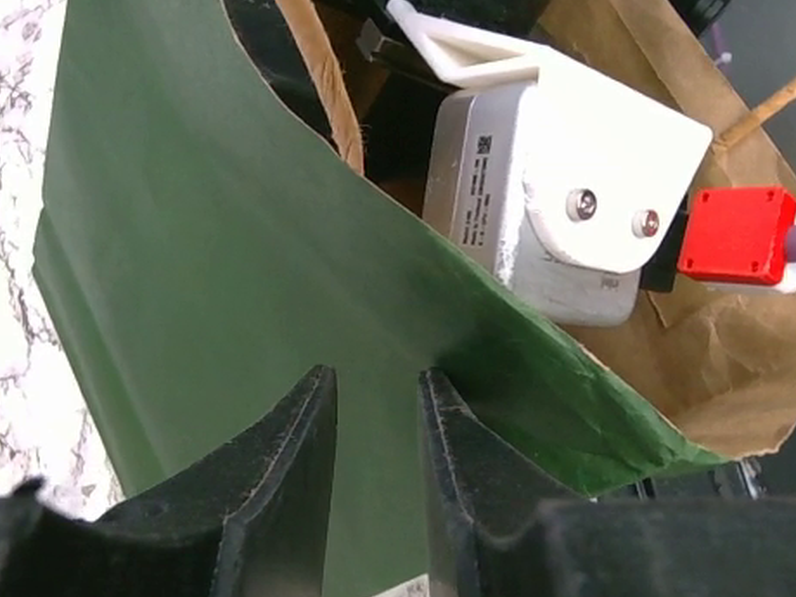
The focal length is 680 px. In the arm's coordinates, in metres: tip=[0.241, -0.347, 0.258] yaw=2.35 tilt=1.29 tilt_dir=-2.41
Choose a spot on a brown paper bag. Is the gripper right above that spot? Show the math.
Brown paper bag: at (609, 21)
Going straight down, the gripper lands at: (372, 391)
Error right in the picture ≈ 0.072 m
Error up in the picture ≈ 0.121 m
Picture right, in the arm's axes = (cos(yaw), sin(yaw)) = (cos(2.35), sin(2.35)) = (-0.703, 0.711)
Picture up, in the arm's axes = (-sin(yaw), cos(yaw)) = (-0.711, -0.703)
Move = error right · picture right + error up · picture up = 0.072 · (-0.703, 0.711) + 0.121 · (-0.711, -0.703) = (-0.137, -0.034) m
Target = tip + move = (0.241, -0.347) + (-0.137, -0.034) = (0.104, -0.381) m
Length of the move = √((-0.137)² + (-0.034)²) = 0.141 m
Lined up (within 0.02 m)? 0.141 ≥ 0.02, so no
